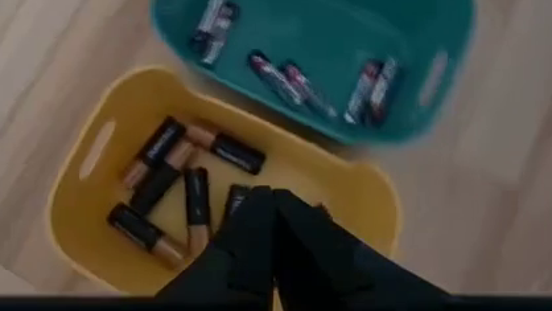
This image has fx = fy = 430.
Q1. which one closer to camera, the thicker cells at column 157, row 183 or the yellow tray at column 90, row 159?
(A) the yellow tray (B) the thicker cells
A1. A

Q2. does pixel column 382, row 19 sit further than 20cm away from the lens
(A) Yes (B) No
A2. A

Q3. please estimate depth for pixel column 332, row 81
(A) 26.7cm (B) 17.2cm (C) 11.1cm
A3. A

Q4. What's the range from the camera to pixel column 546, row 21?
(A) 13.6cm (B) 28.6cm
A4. B

